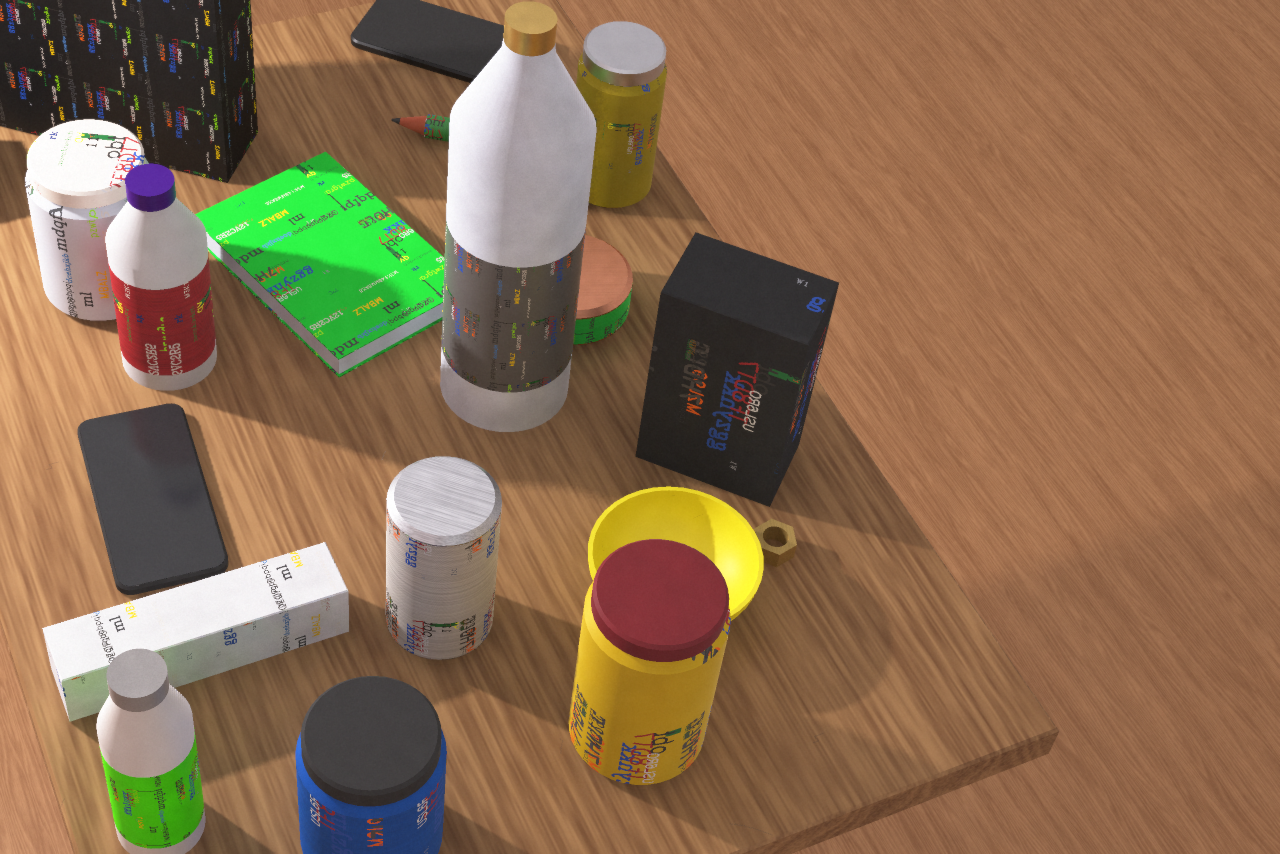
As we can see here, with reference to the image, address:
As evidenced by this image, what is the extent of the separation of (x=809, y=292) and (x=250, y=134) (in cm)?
49.6

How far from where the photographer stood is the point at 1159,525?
8.236ft

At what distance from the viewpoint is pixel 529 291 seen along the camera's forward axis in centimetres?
123.2

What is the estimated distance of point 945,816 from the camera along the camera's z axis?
2198 mm

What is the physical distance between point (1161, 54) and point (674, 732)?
2331 millimetres

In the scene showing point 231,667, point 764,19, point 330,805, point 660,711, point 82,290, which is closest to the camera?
point 330,805

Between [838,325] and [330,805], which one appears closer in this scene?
[330,805]

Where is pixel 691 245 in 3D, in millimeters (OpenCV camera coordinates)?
(32, -114, 1239)

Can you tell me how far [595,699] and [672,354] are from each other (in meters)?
0.243

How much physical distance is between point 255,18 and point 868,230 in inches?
38.75

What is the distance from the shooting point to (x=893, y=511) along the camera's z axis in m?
1.319

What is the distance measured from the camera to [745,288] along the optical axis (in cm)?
121.8

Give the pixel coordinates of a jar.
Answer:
(371, 770)

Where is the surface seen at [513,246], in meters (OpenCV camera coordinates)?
(-0.077, -0.110, 1.201)

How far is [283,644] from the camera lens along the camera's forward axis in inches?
46.86

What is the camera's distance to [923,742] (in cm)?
120.1

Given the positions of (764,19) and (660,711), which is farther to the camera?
(764,19)

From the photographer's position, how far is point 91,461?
126.8 centimetres
